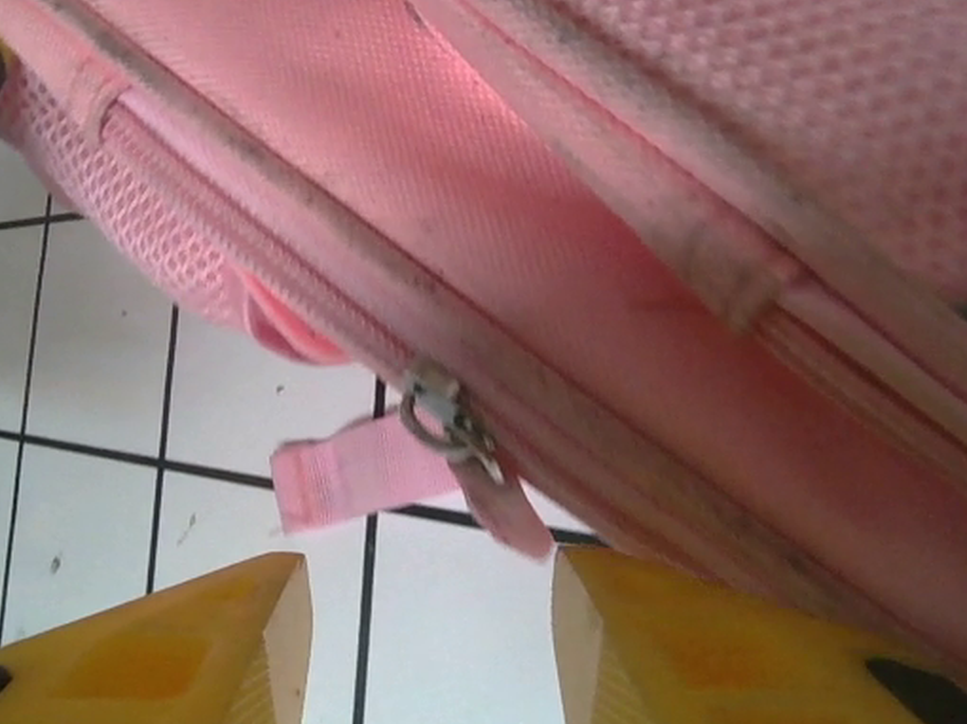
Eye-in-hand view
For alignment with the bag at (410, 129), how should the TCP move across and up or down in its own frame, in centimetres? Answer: 0.2 cm left, 5.1 cm up
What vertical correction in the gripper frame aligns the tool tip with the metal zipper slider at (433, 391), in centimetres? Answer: 2.3 cm up
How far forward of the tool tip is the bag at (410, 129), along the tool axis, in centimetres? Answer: 2.6 cm
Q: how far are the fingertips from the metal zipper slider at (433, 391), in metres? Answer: 0.025 m
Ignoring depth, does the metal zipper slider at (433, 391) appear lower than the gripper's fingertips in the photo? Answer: no
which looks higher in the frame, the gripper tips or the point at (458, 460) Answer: the point at (458, 460)
